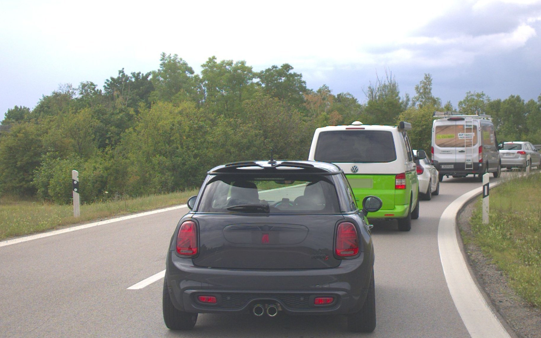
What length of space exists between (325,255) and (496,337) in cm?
170

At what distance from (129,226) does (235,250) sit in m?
12.2

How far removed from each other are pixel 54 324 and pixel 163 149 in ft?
132

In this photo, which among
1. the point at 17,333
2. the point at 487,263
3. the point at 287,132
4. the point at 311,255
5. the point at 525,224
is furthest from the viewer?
the point at 287,132

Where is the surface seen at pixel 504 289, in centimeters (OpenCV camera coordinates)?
(266, 136, 1160)

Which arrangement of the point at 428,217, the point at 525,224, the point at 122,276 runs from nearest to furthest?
1. the point at 122,276
2. the point at 525,224
3. the point at 428,217

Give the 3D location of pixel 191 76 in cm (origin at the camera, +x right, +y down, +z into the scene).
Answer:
(-475, -547, 6098)

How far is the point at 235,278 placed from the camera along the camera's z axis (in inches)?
310

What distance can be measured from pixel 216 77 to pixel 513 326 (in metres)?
53.7

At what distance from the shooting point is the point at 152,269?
13058 millimetres

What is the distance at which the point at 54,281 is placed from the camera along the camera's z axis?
11760mm

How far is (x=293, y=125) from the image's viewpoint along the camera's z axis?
5428 cm

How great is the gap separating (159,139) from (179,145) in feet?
4.93

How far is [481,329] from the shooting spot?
8753 millimetres

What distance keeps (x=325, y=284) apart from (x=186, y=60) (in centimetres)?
5499

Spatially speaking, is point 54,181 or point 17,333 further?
point 54,181

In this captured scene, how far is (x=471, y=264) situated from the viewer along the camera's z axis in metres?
13.5

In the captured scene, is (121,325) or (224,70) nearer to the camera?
(121,325)

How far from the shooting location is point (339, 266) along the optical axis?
25.6 ft

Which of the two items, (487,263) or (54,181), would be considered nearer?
(487,263)

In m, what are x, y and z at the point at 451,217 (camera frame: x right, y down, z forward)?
(3.89, 1.04, 21.91)

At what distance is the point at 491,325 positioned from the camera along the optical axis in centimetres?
886

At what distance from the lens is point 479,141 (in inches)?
1508
